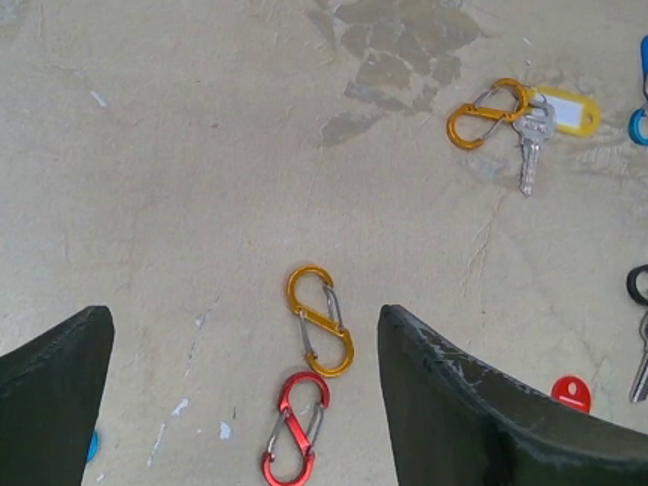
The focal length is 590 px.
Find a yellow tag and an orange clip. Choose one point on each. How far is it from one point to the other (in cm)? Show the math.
Yellow tag: at (576, 111), depth ≈ 32.1 cm
Orange clip: at (470, 110), depth ≈ 30.4 cm
Difference in the image plane ≈ 6.5 cm
Depth difference = 32.1 − 30.4 = 1.7 cm
Distance = √(difference in the image plane² + depth difference²) = √(6.5² + 1.7²) = 6.7 cm
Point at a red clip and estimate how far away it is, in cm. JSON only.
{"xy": [287, 417], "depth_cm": 25.4}
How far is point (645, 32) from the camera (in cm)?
34.8
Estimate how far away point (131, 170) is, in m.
0.26
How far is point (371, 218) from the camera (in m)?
0.28
